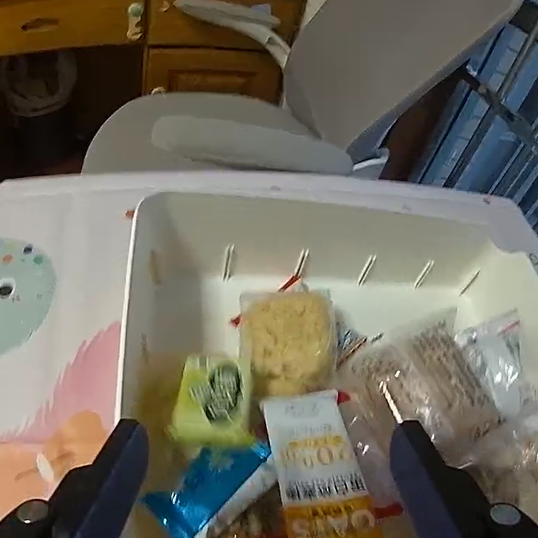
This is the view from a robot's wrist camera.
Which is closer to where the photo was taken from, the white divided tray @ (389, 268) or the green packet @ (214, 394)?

The green packet is closer to the camera.

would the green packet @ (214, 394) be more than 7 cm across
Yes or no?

no

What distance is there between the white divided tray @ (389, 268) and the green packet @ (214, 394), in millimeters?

The distance is about 206 mm.

